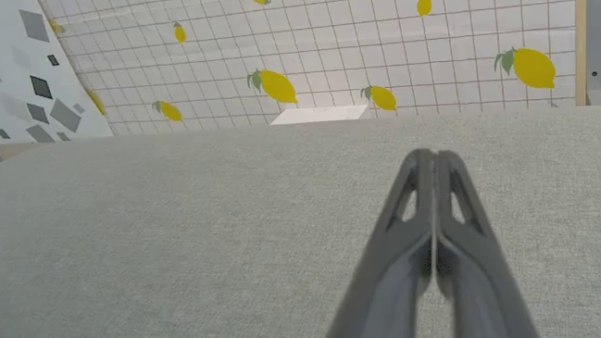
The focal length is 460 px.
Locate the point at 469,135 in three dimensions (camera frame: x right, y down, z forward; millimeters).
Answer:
(147, -28, 386)

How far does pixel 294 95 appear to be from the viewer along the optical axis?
3.629 feet

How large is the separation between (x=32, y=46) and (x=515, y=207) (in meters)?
1.41

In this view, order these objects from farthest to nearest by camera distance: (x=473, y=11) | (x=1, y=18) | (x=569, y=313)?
(x=1, y=18) → (x=473, y=11) → (x=569, y=313)

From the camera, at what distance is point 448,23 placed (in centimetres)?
83.8

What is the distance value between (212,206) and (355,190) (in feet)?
0.39

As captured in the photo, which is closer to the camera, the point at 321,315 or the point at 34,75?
the point at 321,315

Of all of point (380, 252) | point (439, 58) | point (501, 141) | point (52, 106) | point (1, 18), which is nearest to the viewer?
point (380, 252)

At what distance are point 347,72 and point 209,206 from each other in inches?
26.21

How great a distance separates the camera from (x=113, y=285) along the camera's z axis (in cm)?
35.7

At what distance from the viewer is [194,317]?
0.997 ft

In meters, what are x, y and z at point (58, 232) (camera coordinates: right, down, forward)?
(-0.197, 0.051, 0.447)

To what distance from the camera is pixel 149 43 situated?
119.9 cm

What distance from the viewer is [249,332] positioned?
27.8 cm

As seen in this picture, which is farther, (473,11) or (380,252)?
(473,11)

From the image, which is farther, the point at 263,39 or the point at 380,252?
the point at 263,39

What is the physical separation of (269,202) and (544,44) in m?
0.67

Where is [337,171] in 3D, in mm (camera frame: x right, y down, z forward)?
(31, 3, 392)

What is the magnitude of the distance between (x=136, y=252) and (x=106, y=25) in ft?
3.27

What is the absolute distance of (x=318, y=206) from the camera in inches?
14.09

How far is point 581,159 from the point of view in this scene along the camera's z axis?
303 mm

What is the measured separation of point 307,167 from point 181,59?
33.89 inches

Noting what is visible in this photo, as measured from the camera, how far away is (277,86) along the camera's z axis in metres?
1.11
